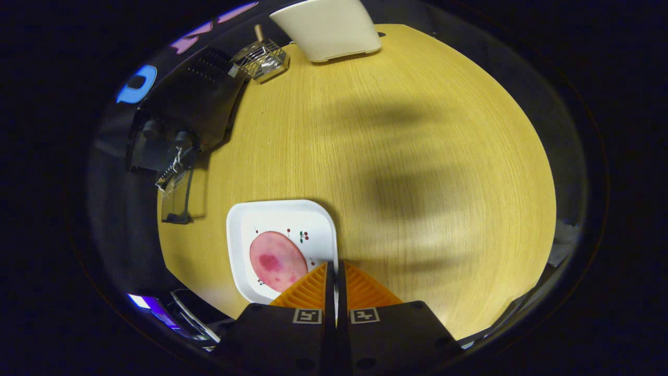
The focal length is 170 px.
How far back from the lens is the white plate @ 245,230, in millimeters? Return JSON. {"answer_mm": 200}
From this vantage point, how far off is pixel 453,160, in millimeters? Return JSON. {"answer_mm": 130}
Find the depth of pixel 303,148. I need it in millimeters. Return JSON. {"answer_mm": 188}
